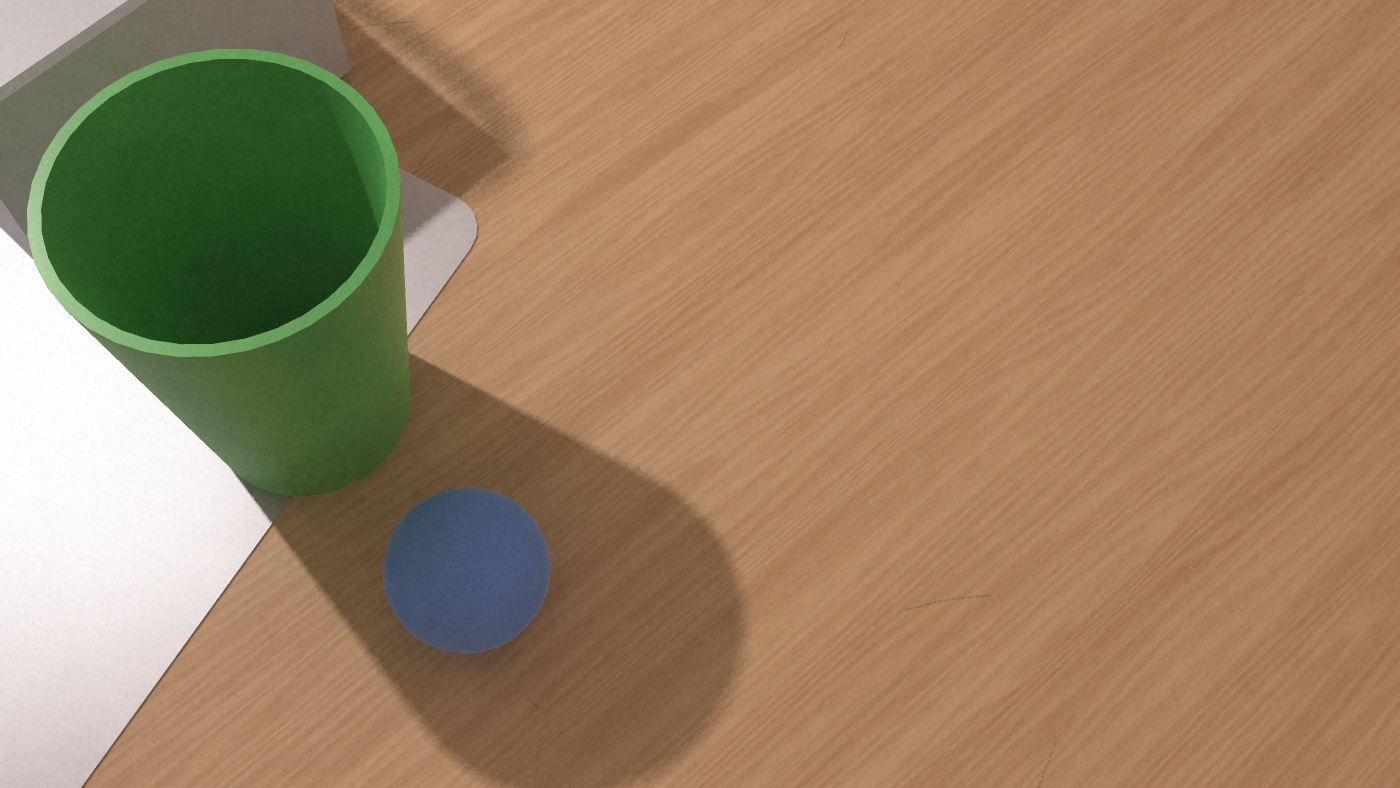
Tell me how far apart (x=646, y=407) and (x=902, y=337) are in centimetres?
8.0

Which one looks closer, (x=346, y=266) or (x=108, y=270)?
(x=108, y=270)

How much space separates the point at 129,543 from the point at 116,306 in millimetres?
80

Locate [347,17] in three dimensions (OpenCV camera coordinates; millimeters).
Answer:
(-116, -124, 490)

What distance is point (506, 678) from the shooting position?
397mm

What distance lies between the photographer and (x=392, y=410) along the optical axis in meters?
0.401

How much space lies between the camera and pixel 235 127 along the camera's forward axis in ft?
1.201

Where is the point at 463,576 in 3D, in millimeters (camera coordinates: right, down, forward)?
(-58, 45, 366)

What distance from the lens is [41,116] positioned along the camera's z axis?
15.31 inches

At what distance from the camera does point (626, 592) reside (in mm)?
409

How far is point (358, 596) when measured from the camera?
1.328ft

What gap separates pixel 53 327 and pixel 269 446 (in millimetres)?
108

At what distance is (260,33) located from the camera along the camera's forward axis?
43.3 centimetres

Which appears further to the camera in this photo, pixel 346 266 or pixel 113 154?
pixel 346 266

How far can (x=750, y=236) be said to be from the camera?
460mm

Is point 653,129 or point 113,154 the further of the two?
point 653,129

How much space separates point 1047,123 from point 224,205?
25.8 cm
